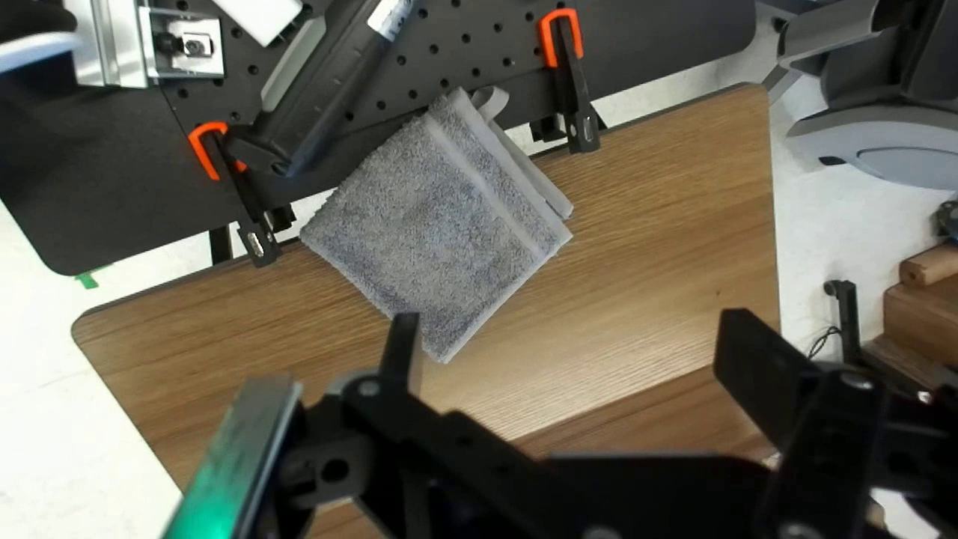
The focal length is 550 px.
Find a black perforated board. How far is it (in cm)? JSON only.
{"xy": [486, 49], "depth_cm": 42.1}
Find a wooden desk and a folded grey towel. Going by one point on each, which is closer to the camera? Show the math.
Wooden desk: pixel (666, 203), depth ≈ 51.2 cm
Folded grey towel: pixel (438, 224), depth ≈ 46.4 cm
Comparison: 46.4 < 51.2
Closer: folded grey towel
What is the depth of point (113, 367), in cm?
46.9
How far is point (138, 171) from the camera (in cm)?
41.1
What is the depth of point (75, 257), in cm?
42.6
